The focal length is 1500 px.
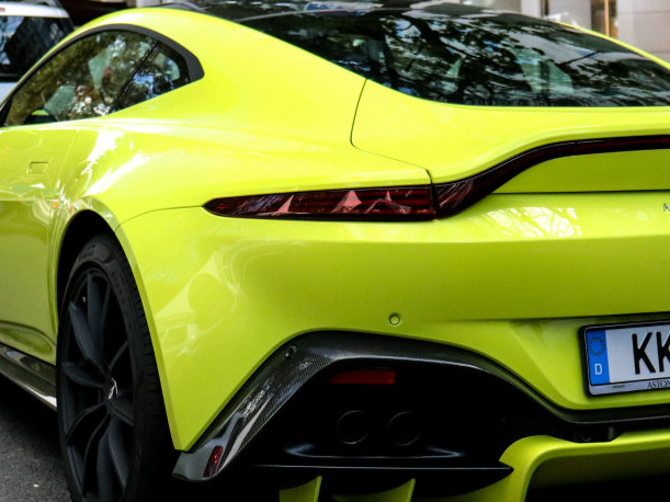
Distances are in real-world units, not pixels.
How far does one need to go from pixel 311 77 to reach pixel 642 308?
102 cm

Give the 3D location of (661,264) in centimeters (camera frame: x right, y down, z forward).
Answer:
(70, 3, 322)

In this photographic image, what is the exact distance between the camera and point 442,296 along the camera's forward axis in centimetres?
310

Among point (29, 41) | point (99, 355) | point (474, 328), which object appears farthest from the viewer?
point (29, 41)

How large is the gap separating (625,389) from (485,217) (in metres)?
0.48

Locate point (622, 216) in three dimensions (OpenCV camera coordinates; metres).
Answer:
(0.61, -0.07, 3.22)

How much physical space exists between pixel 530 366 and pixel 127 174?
120cm

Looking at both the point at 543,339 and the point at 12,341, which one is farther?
the point at 12,341

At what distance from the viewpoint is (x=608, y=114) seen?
3.52 meters

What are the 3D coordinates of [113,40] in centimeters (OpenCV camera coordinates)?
(-69, -66, 464)

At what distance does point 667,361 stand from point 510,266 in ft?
1.45

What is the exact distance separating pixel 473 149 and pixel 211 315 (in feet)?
2.21

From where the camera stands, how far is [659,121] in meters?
3.37

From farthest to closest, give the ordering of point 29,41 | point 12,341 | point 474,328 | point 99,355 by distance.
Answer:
point 29,41 → point 12,341 → point 99,355 → point 474,328

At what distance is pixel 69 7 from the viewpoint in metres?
21.7

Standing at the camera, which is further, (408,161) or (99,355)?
(99,355)

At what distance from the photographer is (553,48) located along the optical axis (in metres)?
4.10

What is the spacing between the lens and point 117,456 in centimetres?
367

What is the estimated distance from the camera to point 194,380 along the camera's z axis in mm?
3302

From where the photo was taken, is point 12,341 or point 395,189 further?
point 12,341

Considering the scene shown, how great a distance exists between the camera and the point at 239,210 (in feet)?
10.8

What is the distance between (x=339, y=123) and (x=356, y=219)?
390 mm

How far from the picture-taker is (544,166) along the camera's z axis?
3192 mm
